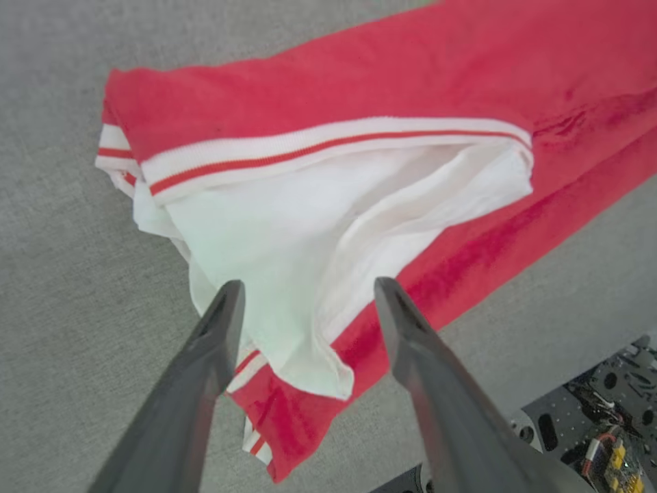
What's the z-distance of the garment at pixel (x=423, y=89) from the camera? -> The garment at pixel (x=423, y=89) sits about 6.5 inches away.
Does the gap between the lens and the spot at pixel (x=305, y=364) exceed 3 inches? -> Yes
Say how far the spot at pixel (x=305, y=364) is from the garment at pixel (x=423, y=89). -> roughly 5.7 inches
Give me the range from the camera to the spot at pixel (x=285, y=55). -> Its depth is about 5.8 inches.
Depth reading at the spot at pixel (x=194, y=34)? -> 5.9 inches, roughly.
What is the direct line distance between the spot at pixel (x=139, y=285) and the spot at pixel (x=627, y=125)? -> Best guess: 11.6 inches.
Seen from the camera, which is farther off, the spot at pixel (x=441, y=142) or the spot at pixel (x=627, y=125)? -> The farther one is the spot at pixel (x=627, y=125).
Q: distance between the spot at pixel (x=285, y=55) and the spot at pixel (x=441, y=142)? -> 3.3 inches or so.
